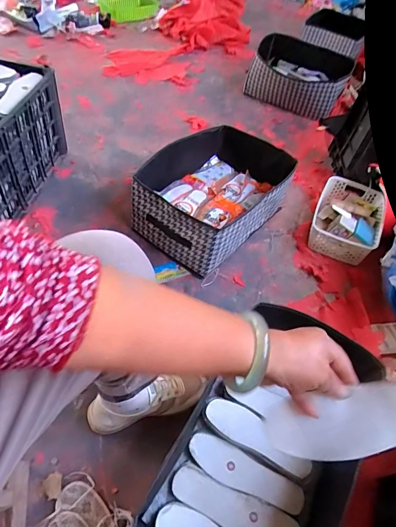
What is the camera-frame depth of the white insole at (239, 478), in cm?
67.2
